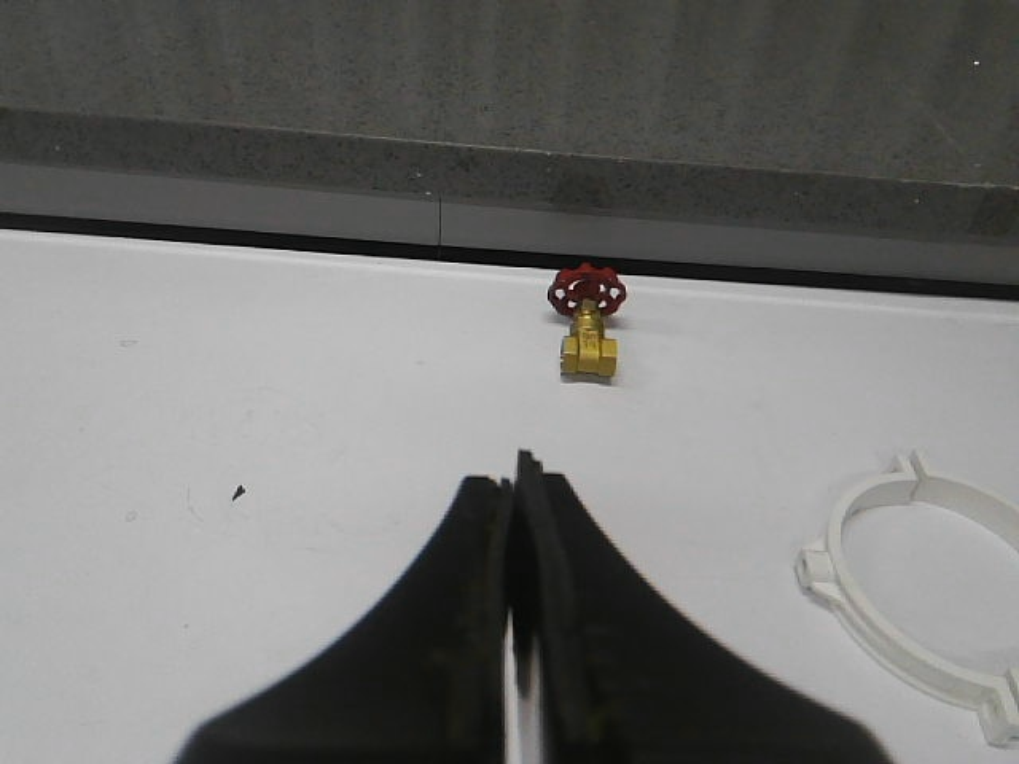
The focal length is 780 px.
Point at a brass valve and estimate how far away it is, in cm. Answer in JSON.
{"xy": [585, 293], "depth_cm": 52.2}
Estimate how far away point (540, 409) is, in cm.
47.3
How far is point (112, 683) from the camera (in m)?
0.331
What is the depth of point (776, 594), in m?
0.384
